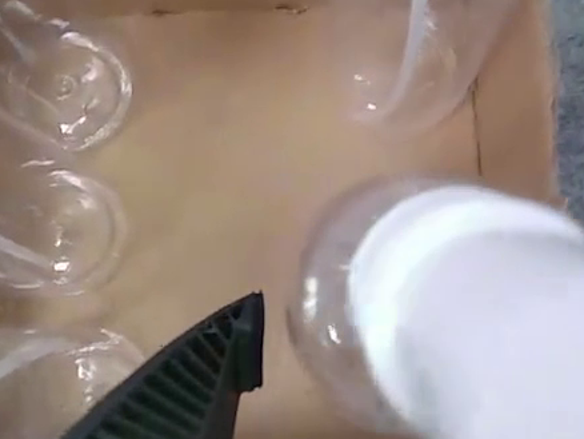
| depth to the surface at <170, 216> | 20.7 centimeters. |
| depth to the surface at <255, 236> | 20.4 centimeters. |
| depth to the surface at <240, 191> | 20.8 centimeters. |
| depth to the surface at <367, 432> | 19.3 centimeters. |
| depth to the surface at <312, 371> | 19.8 centimeters. |
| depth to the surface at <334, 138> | 21.1 centimeters. |
